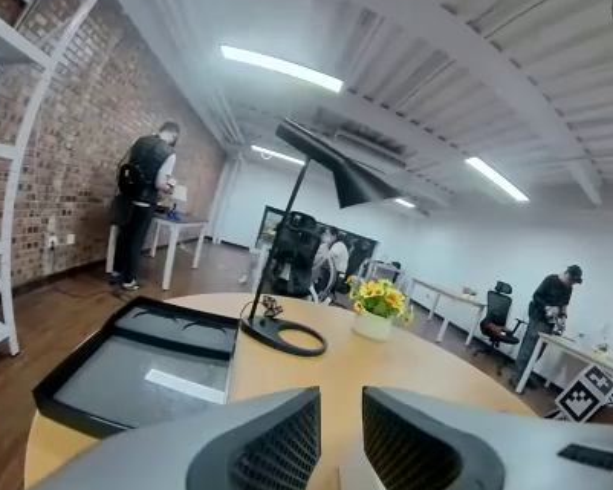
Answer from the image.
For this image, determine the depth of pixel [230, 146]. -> Roughly 5.31m
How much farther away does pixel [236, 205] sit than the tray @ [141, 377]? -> Roughly 5.33m
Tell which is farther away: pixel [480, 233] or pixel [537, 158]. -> Pixel [480, 233]
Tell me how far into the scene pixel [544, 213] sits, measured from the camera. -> Roughly 2.45m
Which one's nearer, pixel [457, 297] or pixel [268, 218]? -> Pixel [457, 297]
